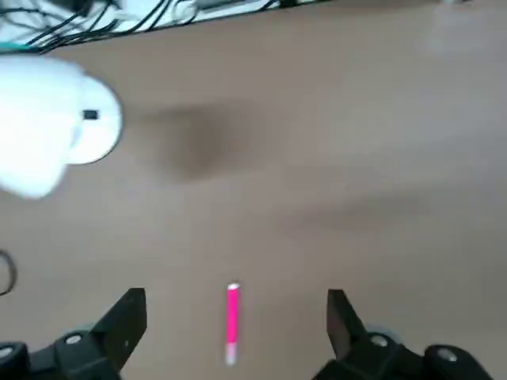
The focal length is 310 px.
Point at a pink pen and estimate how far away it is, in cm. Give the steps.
Position in the image: (232, 321)
Edge pixels: (232, 365), (233, 283)
Apparent span = √((233 - 232)² + (365 - 283)²) = 82 px
True span ≈ 14.1 cm
Depth = focal length · true span / apparent span = 310 · 14.1 / 82 = 53.3 cm
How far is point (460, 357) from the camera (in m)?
0.087
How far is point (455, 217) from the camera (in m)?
0.500
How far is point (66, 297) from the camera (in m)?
0.505
